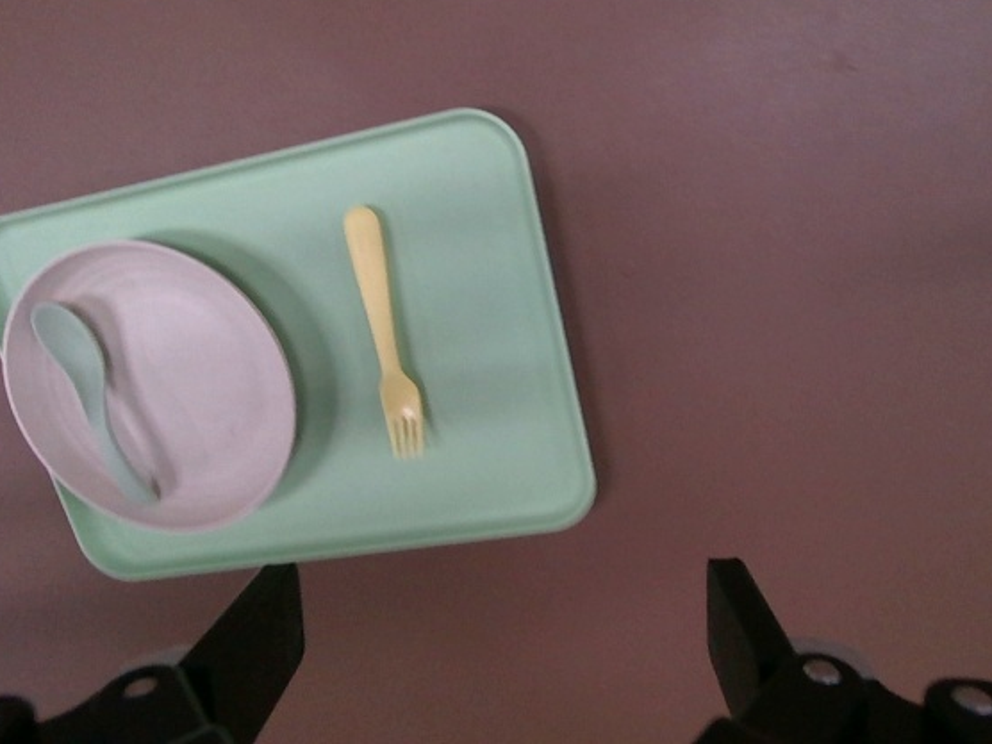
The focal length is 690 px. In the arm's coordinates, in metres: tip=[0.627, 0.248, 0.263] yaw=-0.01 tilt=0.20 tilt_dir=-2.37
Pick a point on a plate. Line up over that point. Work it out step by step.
Plate: pixel (198, 405)
Where the gripper would land: (590, 308)
Error right in the picture ~ -0.258 m
Error up in the picture ~ -0.071 m
Picture right, in the arm's axes = (cos(yaw), sin(yaw)) = (cos(-0.01), sin(-0.01)) = (1.000, -0.010)
Picture up, in the arm's axes = (-sin(yaw), cos(yaw)) = (0.010, 1.000)
Move = error right * picture right + error up * picture up = -0.258 * (1.000, -0.010) + (-0.071) * (0.010, 1.000) = (-0.259, -0.068) m
New position = tip + move = (0.627, 0.248) + (-0.259, -0.068) = (0.368, 0.180) m
Length of the move = sqrt((-0.259)**2 + (-0.068)**2) = 0.268 m
Already lined up (within 0.02 m)? 0.268 >= 0.02, so no
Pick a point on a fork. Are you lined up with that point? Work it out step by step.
Fork: pixel (382, 325)
Where the gripper would land: (590, 308)
Error right in the picture ~ -0.128 m
Error up in the picture ~ -0.012 m
Picture right, in the arm's axes = (cos(yaw), sin(yaw)) = (cos(-0.01), sin(-0.01)) = (1.000, -0.010)
Picture up, in the arm's axes = (-sin(yaw), cos(yaw)) = (0.010, 1.000)
Move = error right * picture right + error up * picture up = -0.128 * (1.000, -0.010) + (-0.012) * (0.010, 1.000) = (-0.128, -0.011) m
New position = tip + move = (0.627, 0.248) + (-0.128, -0.011) = (0.499, 0.237) m
Length of the move = sqrt((-0.128)**2 + (-0.011)**2) = 0.128 m
Lined up (within 0.02 m)? 0.128 >= 0.02, so no
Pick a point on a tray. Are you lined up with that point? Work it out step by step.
Tray: pixel (495, 245)
Where the gripper would land: (590, 308)
Error right in the picture ~ -0.055 m
Error up in the picture ~ 0.037 m
Picture right, in the arm's axes = (cos(yaw), sin(yaw)) = (cos(-0.01), sin(-0.01)) = (1.000, -0.010)
Picture up, in the arm's axes = (-sin(yaw), cos(yaw)) = (0.010, 1.000)
Move = error right * picture right + error up * picture up = -0.055 * (1.000, -0.010) + 0.037 * (0.010, 1.000) = (-0.055, 0.038) m
New position = tip + move = (0.627, 0.248) + (-0.055, 0.038) = (0.572, 0.286) m
Length of the move = sqrt((-0.055)**2 + 0.038**2) = 0.067 m
Lined up (within 0.02 m)? 0.067 >= 0.02, so no
